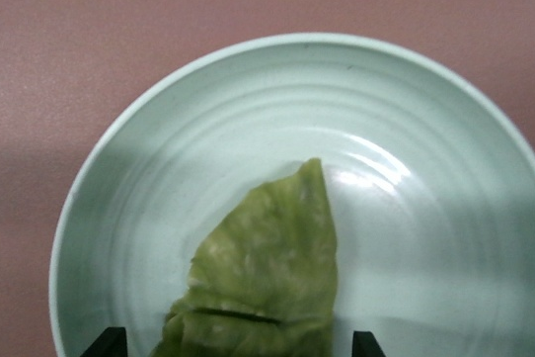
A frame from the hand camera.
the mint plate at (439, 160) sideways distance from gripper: 8.1 cm to the right
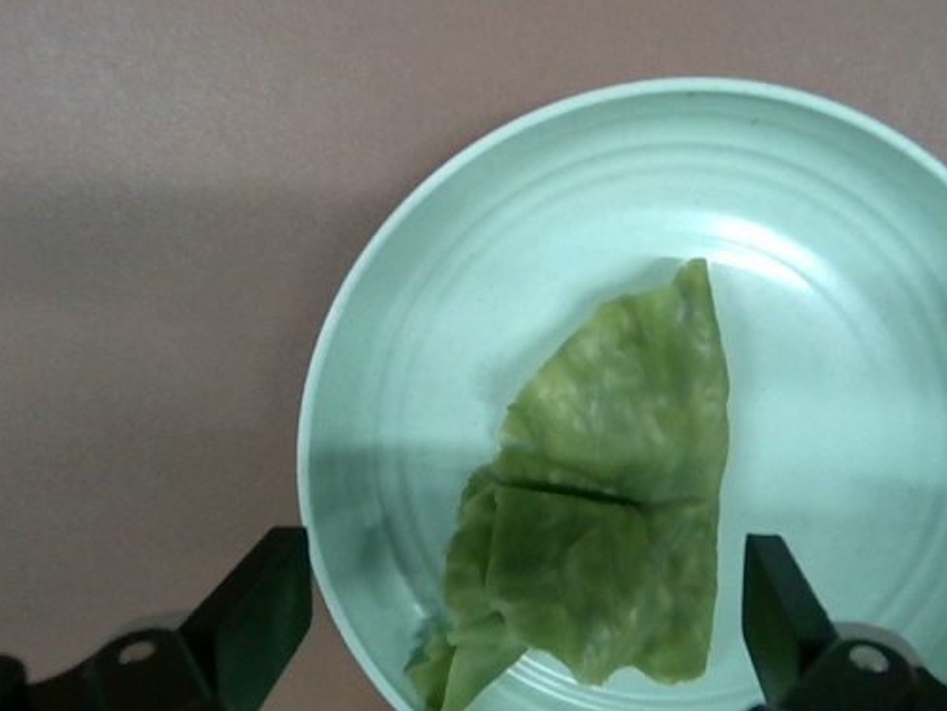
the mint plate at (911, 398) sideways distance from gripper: 10.4 cm to the right
